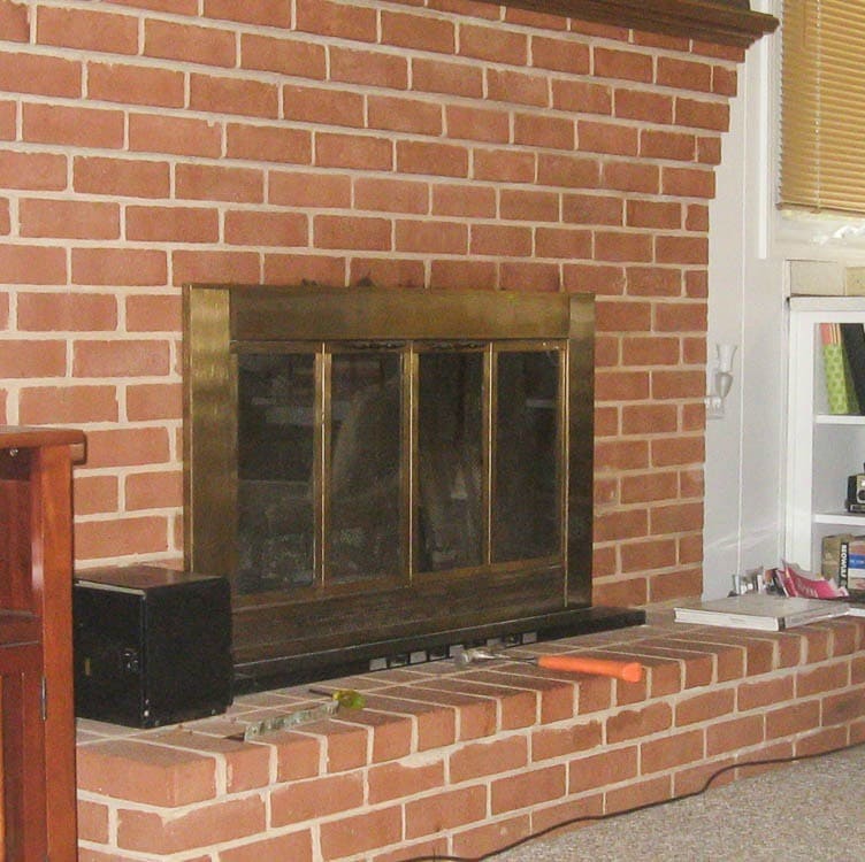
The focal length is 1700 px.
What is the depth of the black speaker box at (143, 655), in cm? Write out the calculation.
Endpoints: (151, 565), (151, 728)
Physical size: about 23.6 cm
Apparent size = 728 - 565 = 163 px
Distance = focal length * physical size / apparent size = 1700 * 23.6 / 163 = 246.1 cm
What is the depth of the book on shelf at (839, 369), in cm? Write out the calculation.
Endpoints: (841, 323), (841, 415)
Physical size: about 21.0 cm
Apparent size = 415 - 323 = 92 px
Distance = focal length * physical size / apparent size = 1700 * 21.0 / 92 = 388.0 cm
